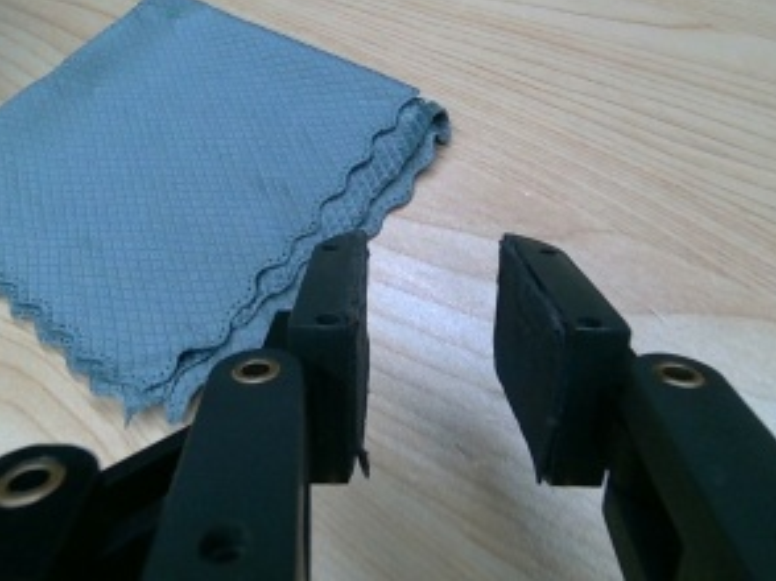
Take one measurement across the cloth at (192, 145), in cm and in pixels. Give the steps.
Physical span ≈ 12.5 cm
Opposite edges: (15, 316), (300, 42)
Span in pixels = √((300 − 15)² + (316 − 42)²) = 395 px
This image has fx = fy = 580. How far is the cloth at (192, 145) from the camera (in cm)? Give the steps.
Distance = focal length × physical span / span in pixels = 580 × 12.5 / 395 = 18.4 cm
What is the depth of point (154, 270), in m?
0.159
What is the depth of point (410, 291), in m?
0.149
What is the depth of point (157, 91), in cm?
20.2
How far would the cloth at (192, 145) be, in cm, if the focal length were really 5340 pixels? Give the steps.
Distance = focal length × physical span / span in pixels = 5340 × 12.5 / 395 = 169.0 cm
